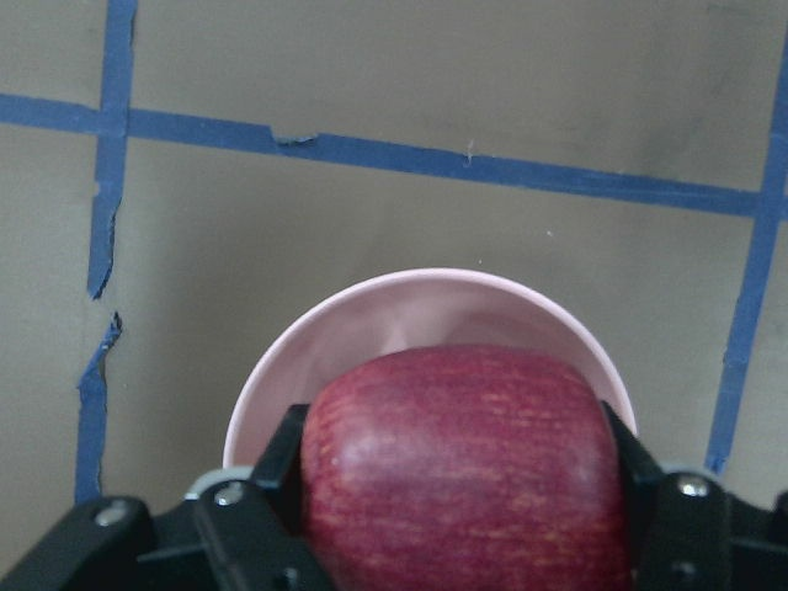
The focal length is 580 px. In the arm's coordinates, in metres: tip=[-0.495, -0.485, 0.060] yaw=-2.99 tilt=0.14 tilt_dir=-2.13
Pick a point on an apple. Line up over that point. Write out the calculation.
Apple: at (461, 462)
Spot straight below the gripper: (445, 433)
Gap right in the image ~ -0.003 m
Gap up in the image ~ 0.010 m (measured in the arm's xy plane; from this camera angle, the point appears below the landing spot)
Image right, in the arm's axes = (cos(yaw), sin(yaw)) = (cos(-2.99), sin(-2.99)) = (-0.989, -0.151)
Image up, in the arm's axes = (-sin(yaw), cos(yaw)) = (0.151, -0.989)
Move = gap right * image right + gap up * image up = -0.003 * (-0.989, -0.151) + 0.010 * (0.151, -0.989) = (0.004, -0.009) m
New position = tip + move = (-0.495, -0.485) + (0.004, -0.009) = (-0.491, -0.494) m
Distance to move = sqrt(0.004**2 + (-0.009)**2) = 0.010 m
Already lined up (within 0.02 m)? 0.010 < 0.02, so yes
